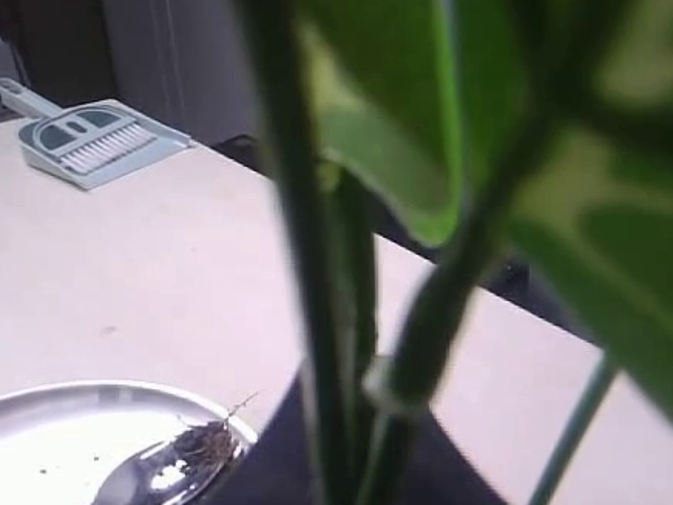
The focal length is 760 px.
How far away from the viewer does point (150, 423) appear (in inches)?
14.15

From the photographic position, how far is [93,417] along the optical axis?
1.187ft

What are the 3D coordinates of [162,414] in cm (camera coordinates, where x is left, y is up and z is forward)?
(8.1, -7.5, 36.3)

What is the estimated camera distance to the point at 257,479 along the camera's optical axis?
0.272 feet

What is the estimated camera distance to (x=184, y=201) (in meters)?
0.56

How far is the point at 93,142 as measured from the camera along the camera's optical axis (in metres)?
0.64

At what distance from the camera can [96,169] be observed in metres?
0.60

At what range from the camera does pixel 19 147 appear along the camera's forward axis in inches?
25.82

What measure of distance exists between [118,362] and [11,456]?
0.235 ft

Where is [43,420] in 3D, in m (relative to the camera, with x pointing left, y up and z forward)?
(0.135, -0.077, 0.362)

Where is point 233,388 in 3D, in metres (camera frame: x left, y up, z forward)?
(0.051, -0.067, 0.384)

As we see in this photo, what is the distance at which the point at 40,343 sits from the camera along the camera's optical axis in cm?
41.7

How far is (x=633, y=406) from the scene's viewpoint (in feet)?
1.21

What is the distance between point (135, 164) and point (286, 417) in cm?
54.4

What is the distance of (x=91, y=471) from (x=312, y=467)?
283mm

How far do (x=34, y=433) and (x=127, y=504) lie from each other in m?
0.06

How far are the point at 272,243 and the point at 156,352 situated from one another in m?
0.12
